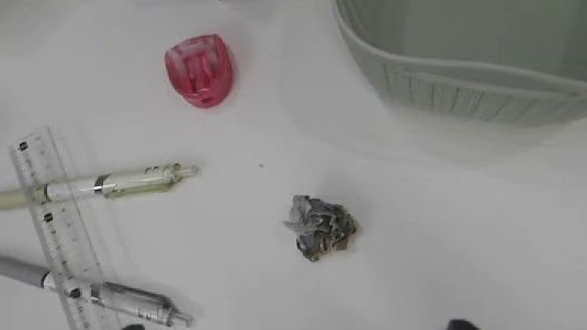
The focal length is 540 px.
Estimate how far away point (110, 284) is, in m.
0.329
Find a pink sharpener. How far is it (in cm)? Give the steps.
Location: (200, 69)
Edge pixels: (191, 38), (210, 107)
Size in the image = sqrt((210 - 191)^2 + (107 - 38)^2) = 72 px
Actual size ≈ 4.2 cm
Depth = focal length * actual size / size in the image = 540 * 4.2 / 72 = 31.5 cm
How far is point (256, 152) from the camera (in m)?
0.327
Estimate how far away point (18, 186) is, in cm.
35.5
